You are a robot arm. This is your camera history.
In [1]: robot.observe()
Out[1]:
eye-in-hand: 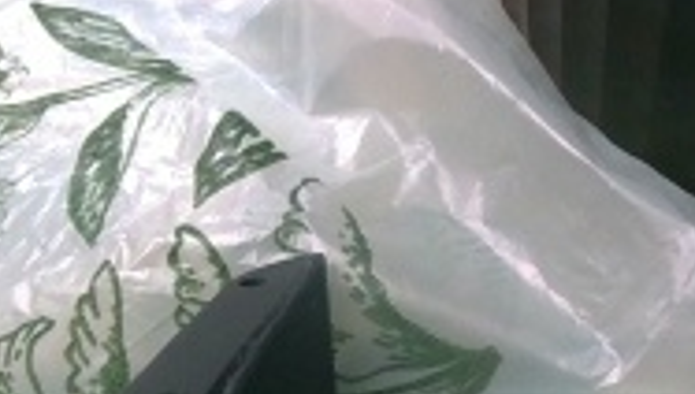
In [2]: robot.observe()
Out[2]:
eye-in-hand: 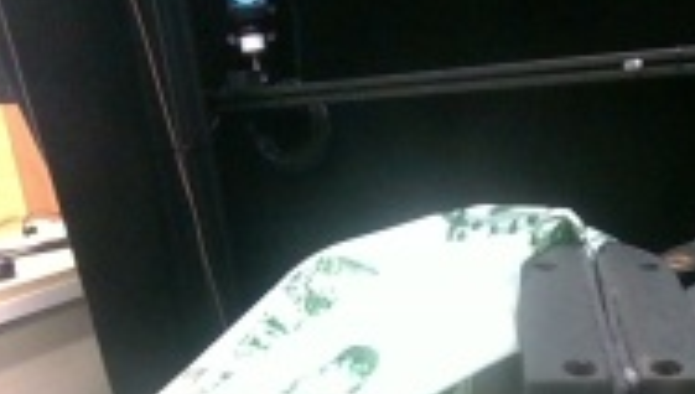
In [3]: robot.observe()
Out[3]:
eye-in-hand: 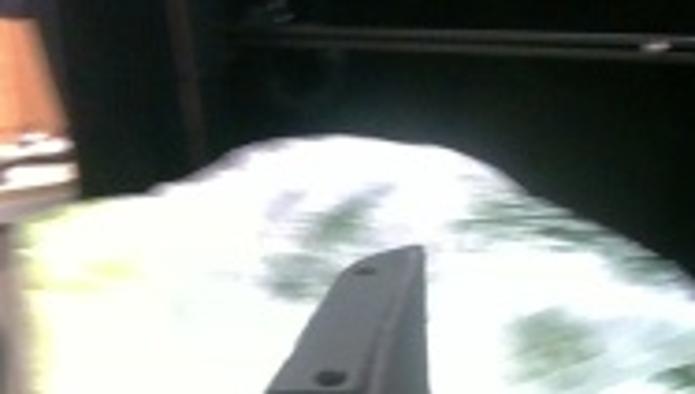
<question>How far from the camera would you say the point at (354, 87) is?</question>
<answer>Around 1615 mm.</answer>
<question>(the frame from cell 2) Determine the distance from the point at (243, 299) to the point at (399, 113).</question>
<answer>Approximately 519 mm.</answer>
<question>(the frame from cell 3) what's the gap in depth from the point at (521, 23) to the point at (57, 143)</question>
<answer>Just about 843 mm.</answer>
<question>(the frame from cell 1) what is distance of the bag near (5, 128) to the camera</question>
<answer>I'd estimate 124 mm.</answer>
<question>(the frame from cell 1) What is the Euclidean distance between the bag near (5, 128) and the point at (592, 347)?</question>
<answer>My estimate is 86 mm.</answer>
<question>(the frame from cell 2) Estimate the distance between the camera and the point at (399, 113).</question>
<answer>1517 mm, roughly.</answer>
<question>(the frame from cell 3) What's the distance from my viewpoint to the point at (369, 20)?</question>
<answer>Maybe 1577 mm.</answer>
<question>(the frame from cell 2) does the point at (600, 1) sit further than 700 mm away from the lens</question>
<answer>Yes</answer>
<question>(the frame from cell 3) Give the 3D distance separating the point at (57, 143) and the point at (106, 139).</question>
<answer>About 724 mm, straight-line.</answer>
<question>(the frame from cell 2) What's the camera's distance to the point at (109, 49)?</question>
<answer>The camera is 1549 mm from the point at (109, 49).</answer>
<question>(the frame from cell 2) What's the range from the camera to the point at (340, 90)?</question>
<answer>That's 1525 mm.</answer>
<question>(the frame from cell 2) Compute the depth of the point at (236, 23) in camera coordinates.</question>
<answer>1632 mm from the camera.</answer>
